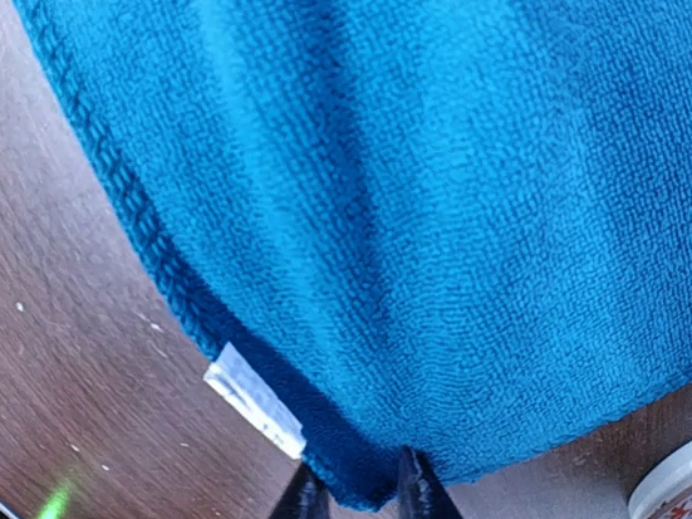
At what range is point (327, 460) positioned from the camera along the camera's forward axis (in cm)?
8.8

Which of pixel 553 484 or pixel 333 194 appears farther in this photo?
pixel 553 484

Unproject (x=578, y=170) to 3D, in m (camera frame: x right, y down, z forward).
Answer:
(0.037, -0.014, 0.061)

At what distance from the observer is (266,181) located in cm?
6.6

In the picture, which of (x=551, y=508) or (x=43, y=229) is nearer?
(x=43, y=229)

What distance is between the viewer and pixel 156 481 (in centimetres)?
11.2

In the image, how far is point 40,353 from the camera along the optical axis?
9.2cm

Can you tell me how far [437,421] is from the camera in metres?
0.085

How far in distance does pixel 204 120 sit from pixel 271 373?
0.050 meters

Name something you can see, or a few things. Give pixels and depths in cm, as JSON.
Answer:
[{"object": "small white label", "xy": [254, 400], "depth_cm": 8.0}]

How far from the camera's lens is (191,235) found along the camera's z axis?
0.235ft

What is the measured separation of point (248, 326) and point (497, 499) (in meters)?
0.087

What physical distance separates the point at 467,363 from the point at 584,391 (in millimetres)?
29

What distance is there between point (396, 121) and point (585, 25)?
0.034 metres

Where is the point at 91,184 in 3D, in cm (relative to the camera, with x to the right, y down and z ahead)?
(-4.8, -1.4, 6.9)

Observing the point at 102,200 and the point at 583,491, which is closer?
the point at 102,200

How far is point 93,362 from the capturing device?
0.090m

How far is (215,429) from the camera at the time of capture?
0.096 m
